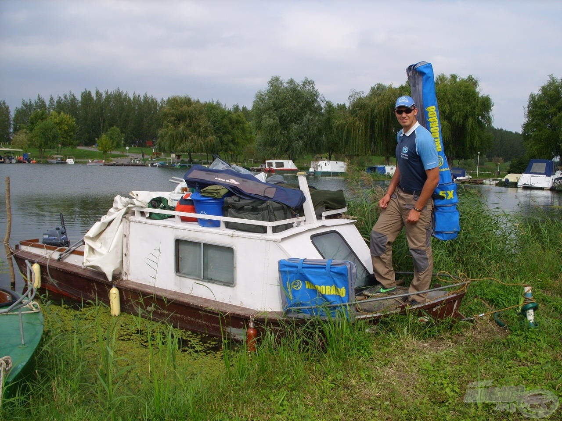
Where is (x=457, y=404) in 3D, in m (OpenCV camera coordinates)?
(1.41, 1.55, 3.70)

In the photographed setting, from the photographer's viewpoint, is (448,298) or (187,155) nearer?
(448,298)

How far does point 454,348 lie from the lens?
4750 millimetres

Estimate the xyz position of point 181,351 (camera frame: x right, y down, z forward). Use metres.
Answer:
(-1.28, 1.81, 5.95)

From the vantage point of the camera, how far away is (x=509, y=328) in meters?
5.15

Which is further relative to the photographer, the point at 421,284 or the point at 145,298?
the point at 145,298

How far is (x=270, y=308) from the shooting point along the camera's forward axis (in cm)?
563

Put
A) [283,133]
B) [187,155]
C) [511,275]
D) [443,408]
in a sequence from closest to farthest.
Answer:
[443,408] → [511,275] → [283,133] → [187,155]

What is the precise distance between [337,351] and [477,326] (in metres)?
1.75

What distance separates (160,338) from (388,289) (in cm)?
277

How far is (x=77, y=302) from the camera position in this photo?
26.8ft

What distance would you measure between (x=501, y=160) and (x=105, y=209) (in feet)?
213

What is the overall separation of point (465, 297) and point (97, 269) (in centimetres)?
551

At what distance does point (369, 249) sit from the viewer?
6918 millimetres

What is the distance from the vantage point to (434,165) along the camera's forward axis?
500cm

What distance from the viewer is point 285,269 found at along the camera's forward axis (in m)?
5.27

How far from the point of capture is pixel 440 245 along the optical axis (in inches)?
288

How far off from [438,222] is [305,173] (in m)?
1.75

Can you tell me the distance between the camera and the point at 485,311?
226 inches

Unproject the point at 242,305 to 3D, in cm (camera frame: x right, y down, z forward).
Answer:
(-49, 120, 584)

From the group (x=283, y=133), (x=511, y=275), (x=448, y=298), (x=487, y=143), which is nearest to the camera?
(x=448, y=298)

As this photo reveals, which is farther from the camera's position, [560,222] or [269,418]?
[560,222]

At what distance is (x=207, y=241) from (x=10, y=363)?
8.41 feet
